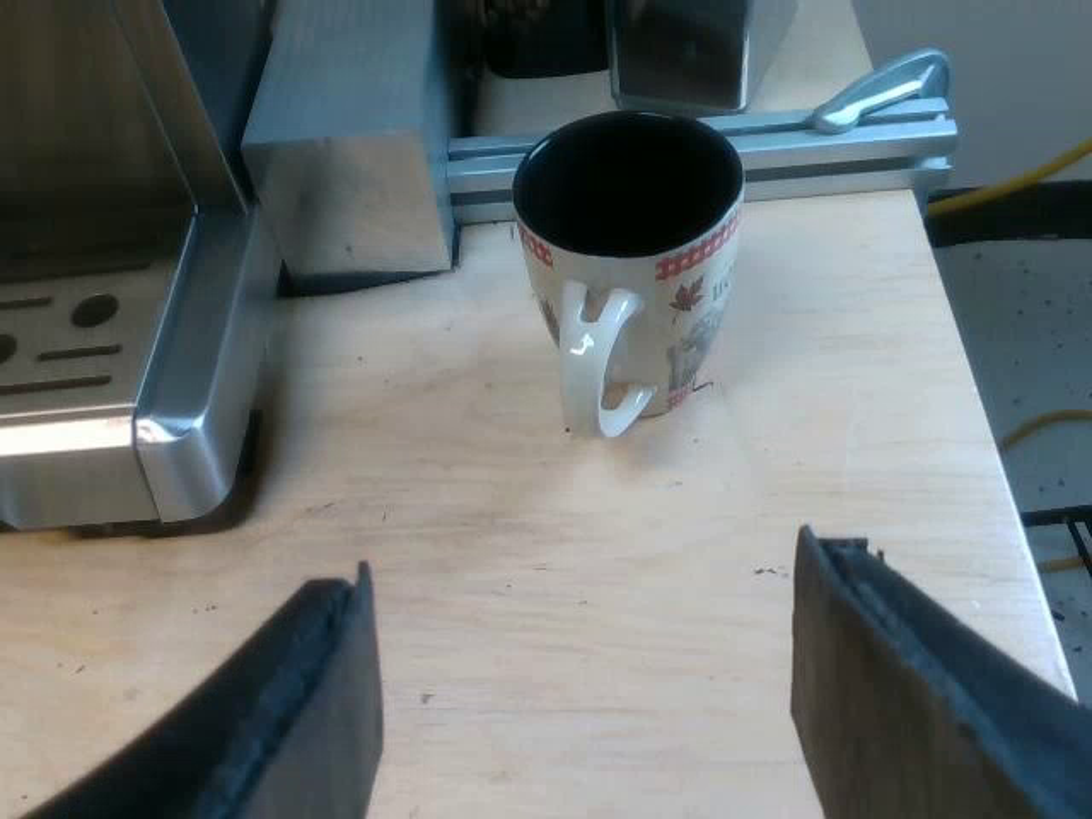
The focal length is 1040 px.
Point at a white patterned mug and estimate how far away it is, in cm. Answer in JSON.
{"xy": [627, 197], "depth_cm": 41.6}
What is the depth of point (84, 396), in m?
0.39
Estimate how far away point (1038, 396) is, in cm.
141.6
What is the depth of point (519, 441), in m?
0.43
